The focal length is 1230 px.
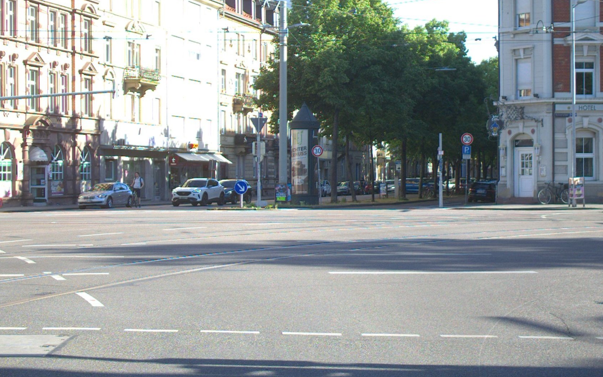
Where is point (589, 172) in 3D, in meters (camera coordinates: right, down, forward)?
(13.63, -0.77, 58.39)

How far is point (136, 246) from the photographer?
73.2 ft

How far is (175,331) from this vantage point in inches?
434

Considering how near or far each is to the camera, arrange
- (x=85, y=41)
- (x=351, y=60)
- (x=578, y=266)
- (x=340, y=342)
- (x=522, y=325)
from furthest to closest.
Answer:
(x=85, y=41) > (x=351, y=60) > (x=578, y=266) > (x=522, y=325) > (x=340, y=342)

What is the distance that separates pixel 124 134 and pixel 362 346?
226 feet

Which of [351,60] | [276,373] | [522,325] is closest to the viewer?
[276,373]

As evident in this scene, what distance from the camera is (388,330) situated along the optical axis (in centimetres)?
1129

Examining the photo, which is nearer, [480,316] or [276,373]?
[276,373]

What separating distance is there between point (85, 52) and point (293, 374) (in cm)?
6636

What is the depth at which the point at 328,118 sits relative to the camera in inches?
2892

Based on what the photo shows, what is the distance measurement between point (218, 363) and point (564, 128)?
50.3 meters

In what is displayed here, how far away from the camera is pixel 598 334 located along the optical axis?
11330mm

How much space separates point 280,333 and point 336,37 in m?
56.1

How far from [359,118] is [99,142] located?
1586 centimetres

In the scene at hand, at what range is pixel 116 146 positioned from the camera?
7704cm

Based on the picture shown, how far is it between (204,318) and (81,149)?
205 feet

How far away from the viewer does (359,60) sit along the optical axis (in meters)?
66.4

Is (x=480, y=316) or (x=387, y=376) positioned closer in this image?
(x=387, y=376)

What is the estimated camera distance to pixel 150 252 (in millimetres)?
20256

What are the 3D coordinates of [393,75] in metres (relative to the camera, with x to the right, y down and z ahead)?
(5.14, -6.32, 69.09)

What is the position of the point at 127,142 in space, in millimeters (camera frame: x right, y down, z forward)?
(-11125, -2935, 78740)

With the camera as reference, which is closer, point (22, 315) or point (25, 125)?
point (22, 315)

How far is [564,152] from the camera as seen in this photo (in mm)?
57735
